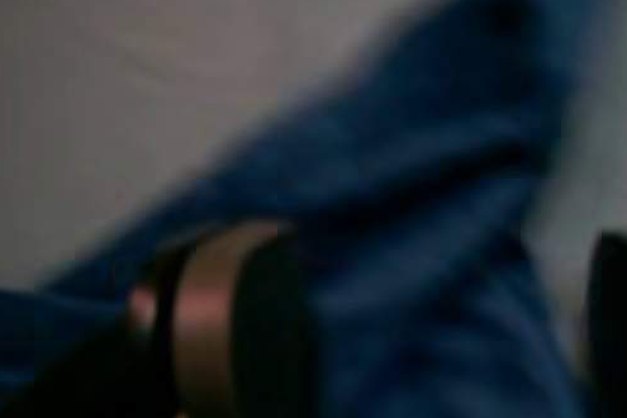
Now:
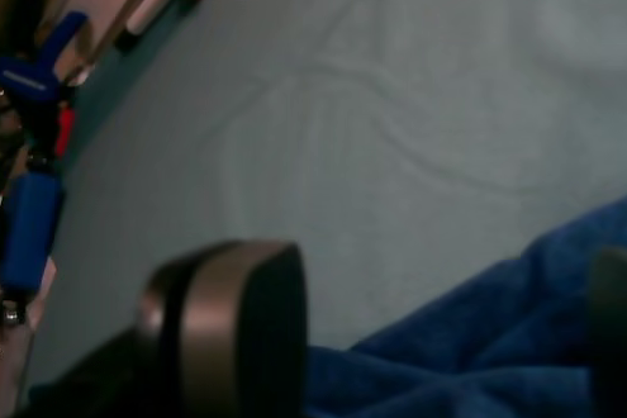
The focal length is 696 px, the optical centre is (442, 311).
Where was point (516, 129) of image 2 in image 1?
[206, 4]
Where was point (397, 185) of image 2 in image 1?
[76, 77]
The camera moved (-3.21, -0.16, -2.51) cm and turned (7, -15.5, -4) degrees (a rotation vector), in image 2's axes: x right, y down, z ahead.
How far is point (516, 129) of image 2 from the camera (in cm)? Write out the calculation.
Match in image 1: (206, 4)
Lens distortion: small
Corrected for the turn = (206, 4) rotated by (-7, 15.5, 4) degrees = (425, 105)
Disparity in x = 425 − 516 = -91 px
Pixels from centre = 425 − 442 = -17 px
Depth = (focal length × move right − pixels from centre × move ahead) / disparity = (696 × (-3.21) − (-17) × (-2.51)) / (-91) = (-2234.16 − 42.67) / (-91) = -2276.83 / (-91) = 25.0 cm
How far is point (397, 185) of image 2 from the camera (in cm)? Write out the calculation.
Match in image 1: (76, 77)
Lens distortion: small
Corrected for the turn = (76, 77) rotated by (-7, 15.5, 4) degrees = (310, 170)
Disparity in x = 310 − 397 = -87 px
Pixels from centre = 310 − 442 = -132 px
Depth = (focal length × move right − pixels from centre × move ahead) / disparity = (696 × (-3.21) − (-132) × (-2.51)) / (-87) = (-2234.16 − 331.32) / (-87) = -2565.48 / (-87) = 29.5 cm
